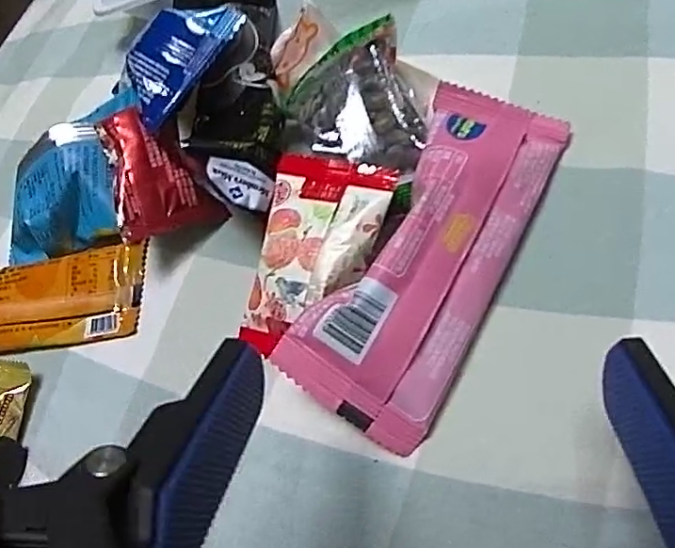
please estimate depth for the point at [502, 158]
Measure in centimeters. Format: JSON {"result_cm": 18.0}
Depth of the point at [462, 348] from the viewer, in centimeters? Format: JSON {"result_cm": 16.6}
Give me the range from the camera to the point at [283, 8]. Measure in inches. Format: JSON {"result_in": 10.9}
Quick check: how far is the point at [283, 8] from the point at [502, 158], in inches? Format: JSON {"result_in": 6.4}
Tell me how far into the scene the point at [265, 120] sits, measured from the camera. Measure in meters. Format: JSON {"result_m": 0.213}
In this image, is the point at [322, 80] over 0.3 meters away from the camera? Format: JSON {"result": false}
